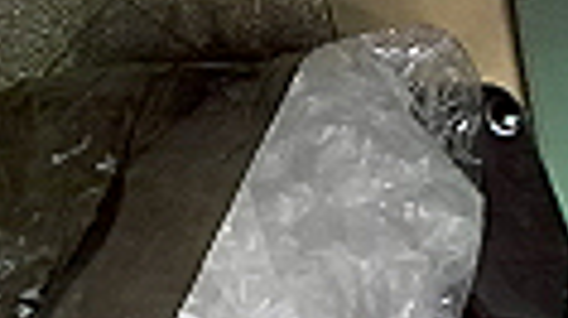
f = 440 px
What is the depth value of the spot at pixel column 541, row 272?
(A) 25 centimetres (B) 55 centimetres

B

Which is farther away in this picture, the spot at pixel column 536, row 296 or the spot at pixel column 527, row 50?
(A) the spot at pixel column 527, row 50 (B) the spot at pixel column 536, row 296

A

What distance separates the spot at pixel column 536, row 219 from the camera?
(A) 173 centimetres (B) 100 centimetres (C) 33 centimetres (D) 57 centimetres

D

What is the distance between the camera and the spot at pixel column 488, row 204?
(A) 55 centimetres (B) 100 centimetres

A

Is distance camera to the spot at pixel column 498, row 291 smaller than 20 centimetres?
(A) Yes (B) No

B

